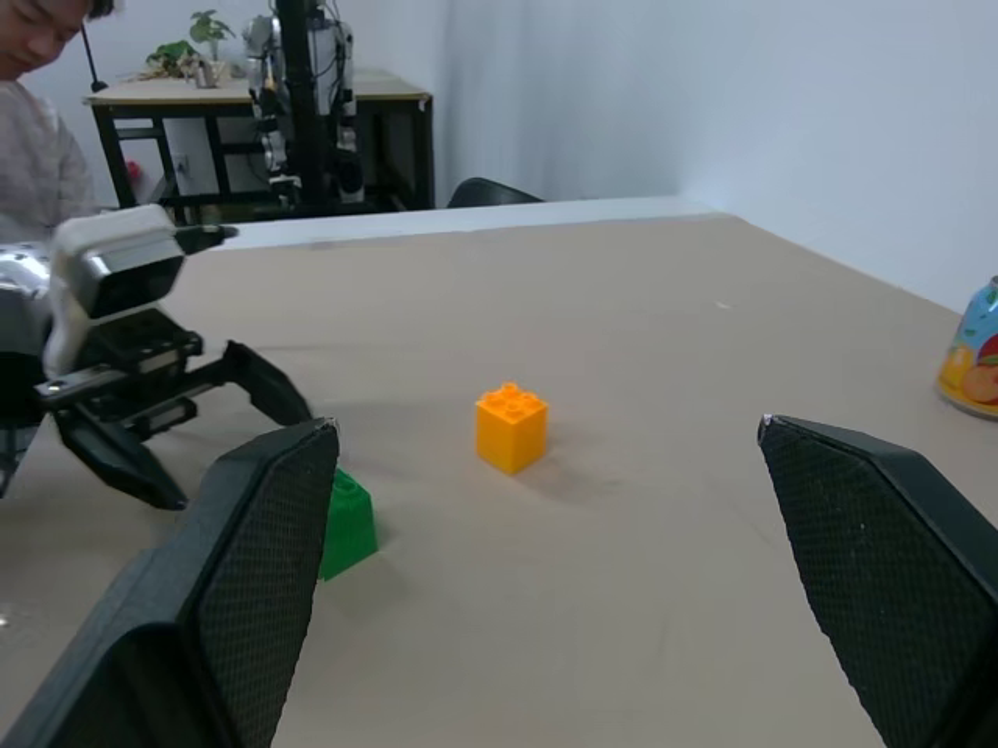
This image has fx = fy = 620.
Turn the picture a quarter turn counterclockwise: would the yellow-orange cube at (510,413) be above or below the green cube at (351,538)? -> Above
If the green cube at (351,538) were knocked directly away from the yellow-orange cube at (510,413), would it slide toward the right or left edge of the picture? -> Left
